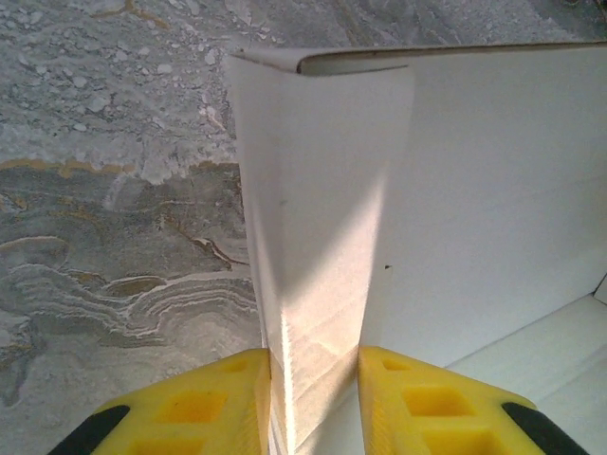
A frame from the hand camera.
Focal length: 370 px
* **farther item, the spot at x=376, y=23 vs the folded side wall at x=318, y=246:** The spot at x=376, y=23
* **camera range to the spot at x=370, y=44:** 15 cm
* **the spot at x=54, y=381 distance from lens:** 10 cm
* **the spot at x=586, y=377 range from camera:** 20 cm
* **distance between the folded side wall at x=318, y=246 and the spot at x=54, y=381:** 9 cm
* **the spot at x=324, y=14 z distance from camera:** 14 cm
